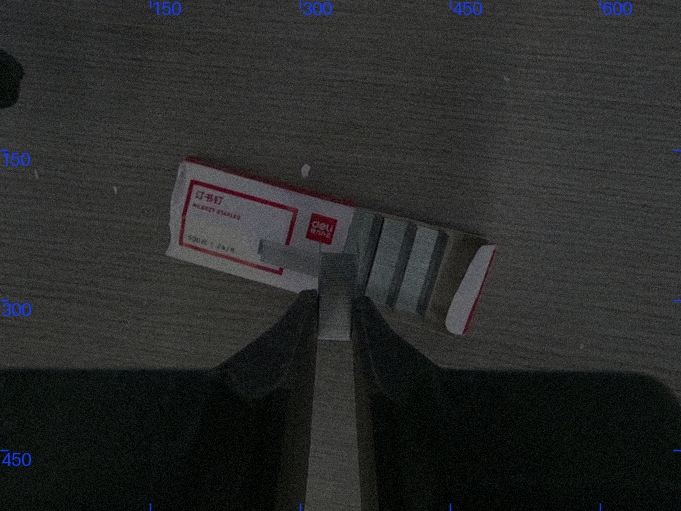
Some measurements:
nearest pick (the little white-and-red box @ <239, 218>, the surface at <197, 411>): the surface at <197, 411>
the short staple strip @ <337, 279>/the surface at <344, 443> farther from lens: the surface at <344, 443>
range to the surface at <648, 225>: 158 millimeters
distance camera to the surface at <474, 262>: 152 millimeters
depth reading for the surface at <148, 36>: 158 millimeters
